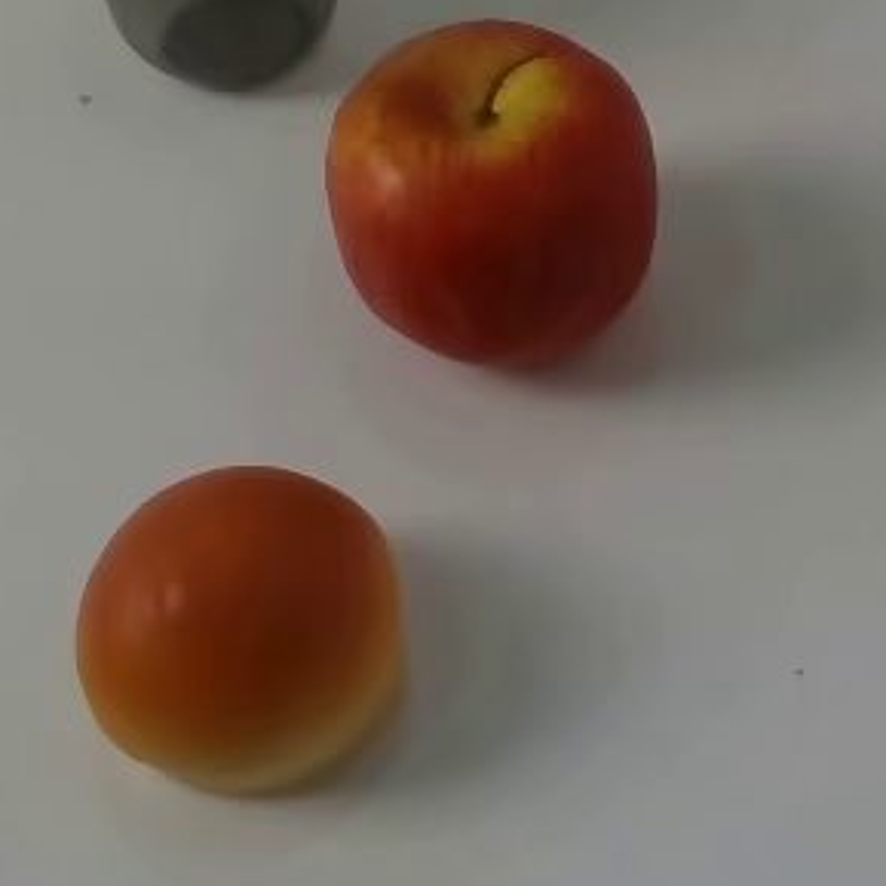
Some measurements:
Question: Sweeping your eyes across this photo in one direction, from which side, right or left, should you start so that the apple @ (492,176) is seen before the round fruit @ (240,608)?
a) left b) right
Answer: b)

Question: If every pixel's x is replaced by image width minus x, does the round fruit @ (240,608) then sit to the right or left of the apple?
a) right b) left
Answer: a)

